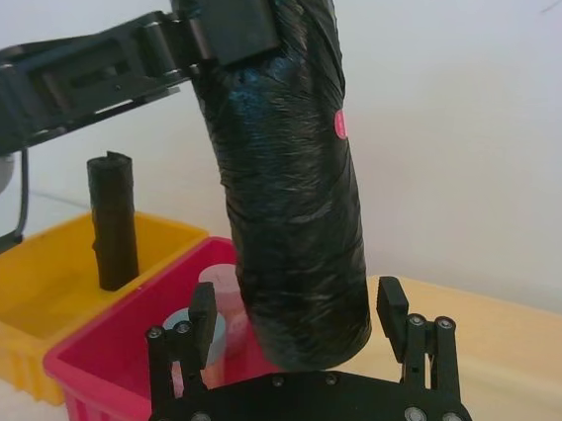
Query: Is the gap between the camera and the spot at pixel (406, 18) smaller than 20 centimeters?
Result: No.
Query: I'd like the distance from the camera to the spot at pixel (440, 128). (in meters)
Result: 0.451 meters.
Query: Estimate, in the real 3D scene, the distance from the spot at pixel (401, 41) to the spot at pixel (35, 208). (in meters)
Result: 0.660 meters.
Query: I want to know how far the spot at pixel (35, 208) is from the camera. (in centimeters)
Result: 69.4 centimeters.
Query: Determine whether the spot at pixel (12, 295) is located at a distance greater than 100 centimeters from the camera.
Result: No.
